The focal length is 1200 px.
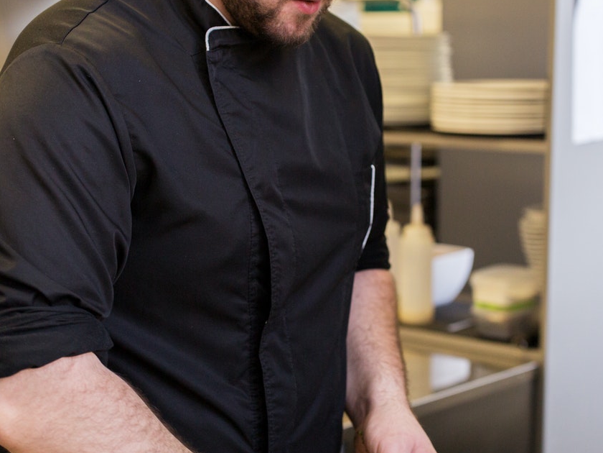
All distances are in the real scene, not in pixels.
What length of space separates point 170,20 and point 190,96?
0.09m

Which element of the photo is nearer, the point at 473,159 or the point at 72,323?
the point at 72,323

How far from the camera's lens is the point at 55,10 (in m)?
1.32

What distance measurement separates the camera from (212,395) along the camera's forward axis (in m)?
1.36

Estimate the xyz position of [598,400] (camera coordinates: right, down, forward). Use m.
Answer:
(0.66, 0.38, 2.62)

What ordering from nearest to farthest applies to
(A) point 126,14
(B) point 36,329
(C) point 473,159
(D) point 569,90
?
(B) point 36,329 → (A) point 126,14 → (D) point 569,90 → (C) point 473,159

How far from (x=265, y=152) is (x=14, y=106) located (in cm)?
31

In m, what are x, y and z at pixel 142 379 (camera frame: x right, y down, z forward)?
(-0.18, 0.17, 1.33)

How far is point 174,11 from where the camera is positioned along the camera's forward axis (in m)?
1.36

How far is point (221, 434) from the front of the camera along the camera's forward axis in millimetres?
1385

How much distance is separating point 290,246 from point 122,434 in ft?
1.10

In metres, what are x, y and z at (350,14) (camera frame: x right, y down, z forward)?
(0.11, -0.49, 2.76)

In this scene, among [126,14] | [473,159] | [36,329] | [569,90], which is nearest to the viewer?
[36,329]

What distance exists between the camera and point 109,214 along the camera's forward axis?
1.21 m

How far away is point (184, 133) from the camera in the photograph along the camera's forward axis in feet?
4.29

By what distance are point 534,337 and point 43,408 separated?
160 cm

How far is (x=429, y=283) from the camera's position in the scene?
2.69 meters

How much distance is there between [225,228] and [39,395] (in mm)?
305

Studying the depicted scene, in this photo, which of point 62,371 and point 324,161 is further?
point 324,161

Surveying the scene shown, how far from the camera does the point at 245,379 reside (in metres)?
1.39

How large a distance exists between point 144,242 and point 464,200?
85.0 inches

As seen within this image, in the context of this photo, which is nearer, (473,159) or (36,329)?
(36,329)

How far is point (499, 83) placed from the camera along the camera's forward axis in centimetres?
242
